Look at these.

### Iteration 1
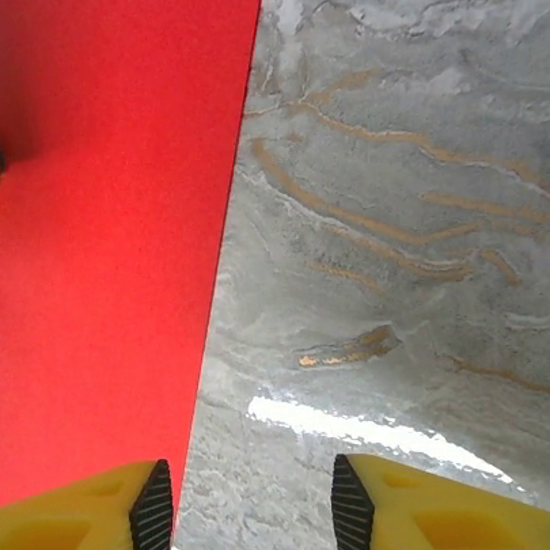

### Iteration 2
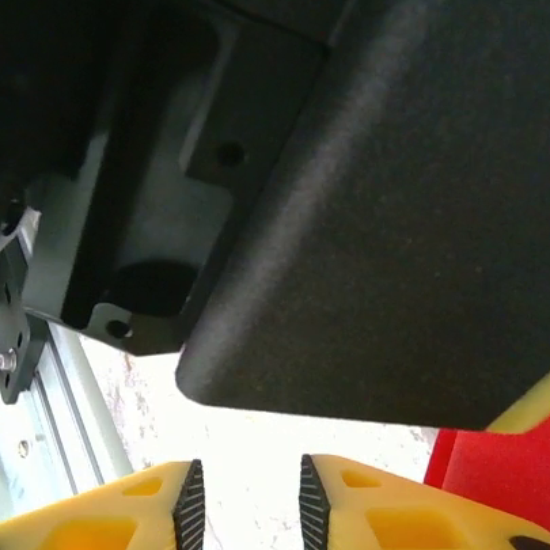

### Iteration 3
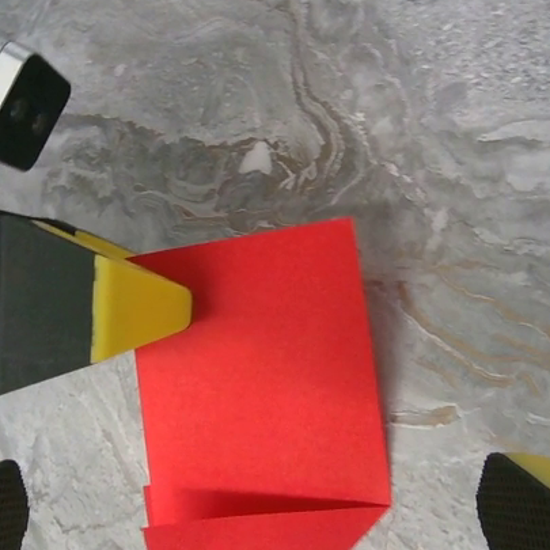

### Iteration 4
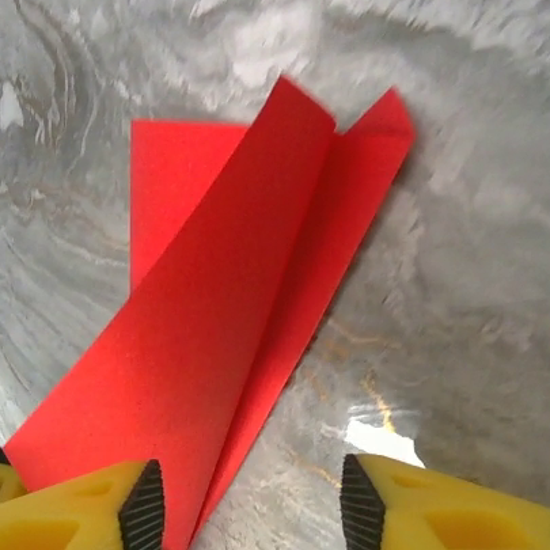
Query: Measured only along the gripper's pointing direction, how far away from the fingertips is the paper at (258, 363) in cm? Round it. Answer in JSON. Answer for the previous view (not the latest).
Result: {"estimate_cm": 9}
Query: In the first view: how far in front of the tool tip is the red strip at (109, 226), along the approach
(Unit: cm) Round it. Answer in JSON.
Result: {"estimate_cm": 7}
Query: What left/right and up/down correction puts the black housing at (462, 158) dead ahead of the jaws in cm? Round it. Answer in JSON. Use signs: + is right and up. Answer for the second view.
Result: {"right_cm": 2, "up_cm": 6}
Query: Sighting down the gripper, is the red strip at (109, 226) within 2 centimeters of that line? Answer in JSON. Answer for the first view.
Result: {"estimate": false}
